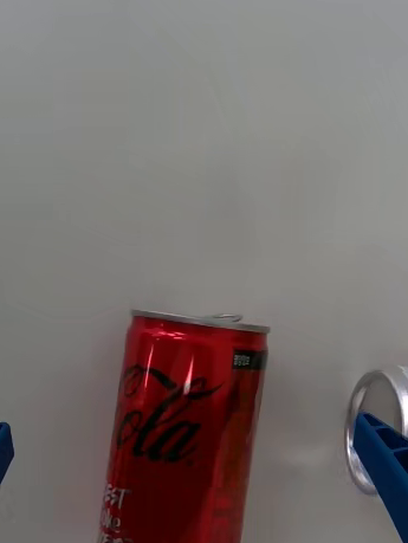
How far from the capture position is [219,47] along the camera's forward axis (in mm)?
211

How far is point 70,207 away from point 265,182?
0.086 metres

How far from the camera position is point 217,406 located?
14.7 cm

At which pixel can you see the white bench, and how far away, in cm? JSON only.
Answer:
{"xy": [186, 95], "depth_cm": 20.7}

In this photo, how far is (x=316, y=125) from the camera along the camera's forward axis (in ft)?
0.697

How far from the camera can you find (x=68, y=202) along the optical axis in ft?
0.651

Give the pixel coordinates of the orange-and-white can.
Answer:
(405, 426)

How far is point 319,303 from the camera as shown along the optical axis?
0.678ft

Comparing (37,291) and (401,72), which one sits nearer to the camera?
(37,291)

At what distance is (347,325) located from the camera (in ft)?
0.679

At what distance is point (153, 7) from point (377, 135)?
115 millimetres

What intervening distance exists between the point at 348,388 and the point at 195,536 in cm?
9.6

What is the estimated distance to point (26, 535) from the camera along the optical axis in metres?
0.186

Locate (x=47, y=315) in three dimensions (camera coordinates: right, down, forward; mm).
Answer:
(-67, 19, 194)

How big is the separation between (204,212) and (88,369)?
0.084 m

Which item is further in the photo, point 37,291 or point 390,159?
point 390,159

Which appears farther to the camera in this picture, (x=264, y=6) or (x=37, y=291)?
(x=264, y=6)

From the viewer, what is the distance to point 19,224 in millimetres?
196

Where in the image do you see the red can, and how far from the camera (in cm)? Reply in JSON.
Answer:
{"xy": [180, 473], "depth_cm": 14.4}

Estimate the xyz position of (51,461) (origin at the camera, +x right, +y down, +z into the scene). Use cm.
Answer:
(-6.5, 8.1, 18.9)
